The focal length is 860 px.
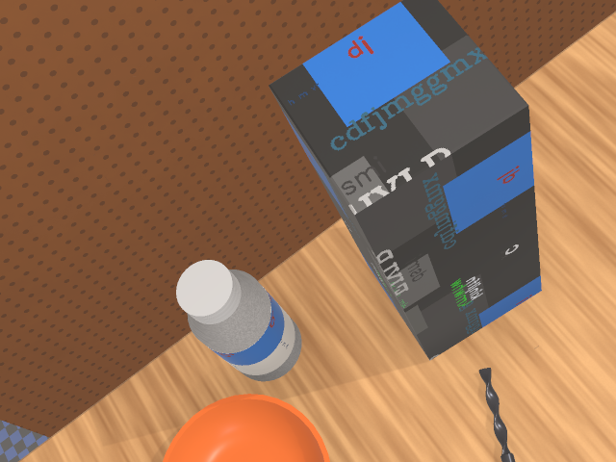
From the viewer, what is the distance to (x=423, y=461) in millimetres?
469

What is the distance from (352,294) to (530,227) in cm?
14.3

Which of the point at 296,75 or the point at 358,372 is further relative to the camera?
the point at 358,372

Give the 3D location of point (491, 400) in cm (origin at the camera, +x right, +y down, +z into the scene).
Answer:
(10.0, 9.2, 46.8)

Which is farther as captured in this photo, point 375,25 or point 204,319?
point 204,319

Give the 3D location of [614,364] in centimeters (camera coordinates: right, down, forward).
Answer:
(16.5, 7.2, 46.3)

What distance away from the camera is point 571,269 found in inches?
19.31

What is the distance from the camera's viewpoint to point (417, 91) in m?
0.33

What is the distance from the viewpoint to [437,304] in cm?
42.6

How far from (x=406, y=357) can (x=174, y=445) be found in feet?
0.46

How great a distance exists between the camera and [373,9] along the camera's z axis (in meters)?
0.88

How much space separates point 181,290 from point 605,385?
0.23m

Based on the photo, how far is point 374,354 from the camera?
501 mm

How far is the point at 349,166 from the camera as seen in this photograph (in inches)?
12.67

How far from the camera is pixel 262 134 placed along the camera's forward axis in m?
0.92

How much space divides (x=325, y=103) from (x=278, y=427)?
0.22 meters
